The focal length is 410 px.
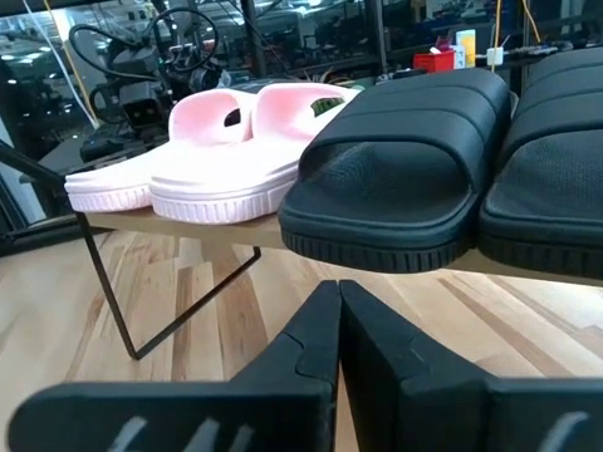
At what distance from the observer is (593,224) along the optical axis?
109mm

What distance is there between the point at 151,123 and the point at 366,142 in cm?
42.5

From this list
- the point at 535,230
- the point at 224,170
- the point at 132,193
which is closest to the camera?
the point at 535,230

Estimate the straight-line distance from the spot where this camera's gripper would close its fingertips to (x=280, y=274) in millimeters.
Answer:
385

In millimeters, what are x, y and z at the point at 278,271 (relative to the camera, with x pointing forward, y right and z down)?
(499, -28, 56)

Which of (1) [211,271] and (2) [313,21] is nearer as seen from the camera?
(1) [211,271]

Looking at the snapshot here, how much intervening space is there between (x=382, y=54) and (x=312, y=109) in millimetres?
3551

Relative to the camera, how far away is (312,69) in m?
3.582

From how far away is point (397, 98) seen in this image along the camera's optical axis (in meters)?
0.201

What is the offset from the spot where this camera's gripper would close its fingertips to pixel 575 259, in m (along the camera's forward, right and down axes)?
(0.003, 0.065, -0.009)

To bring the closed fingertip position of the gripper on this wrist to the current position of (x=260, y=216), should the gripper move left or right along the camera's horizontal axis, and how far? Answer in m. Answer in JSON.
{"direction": "left", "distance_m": 0.034}

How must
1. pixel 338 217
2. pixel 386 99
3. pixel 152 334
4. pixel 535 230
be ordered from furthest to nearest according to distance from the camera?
pixel 152 334 → pixel 386 99 → pixel 338 217 → pixel 535 230

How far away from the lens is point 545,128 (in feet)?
0.479

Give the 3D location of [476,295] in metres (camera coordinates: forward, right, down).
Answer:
(0.390, 0.168, 0.067)

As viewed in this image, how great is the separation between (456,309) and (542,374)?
95 millimetres

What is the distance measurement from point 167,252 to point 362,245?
1.698 feet

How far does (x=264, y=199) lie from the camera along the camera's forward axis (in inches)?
9.13

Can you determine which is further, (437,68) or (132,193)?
(437,68)

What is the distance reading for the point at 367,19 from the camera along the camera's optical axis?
3508 millimetres

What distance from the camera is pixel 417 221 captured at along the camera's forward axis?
136 mm

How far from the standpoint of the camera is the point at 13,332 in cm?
46.9

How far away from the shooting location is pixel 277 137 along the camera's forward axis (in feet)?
1.111

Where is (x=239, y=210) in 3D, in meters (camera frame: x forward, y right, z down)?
(0.223, -0.034, -0.009)

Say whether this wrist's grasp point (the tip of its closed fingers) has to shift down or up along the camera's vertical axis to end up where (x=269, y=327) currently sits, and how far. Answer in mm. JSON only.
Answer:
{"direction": "down", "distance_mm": 80}

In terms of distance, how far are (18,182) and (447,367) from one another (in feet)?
2.847

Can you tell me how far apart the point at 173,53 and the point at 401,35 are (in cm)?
347.9
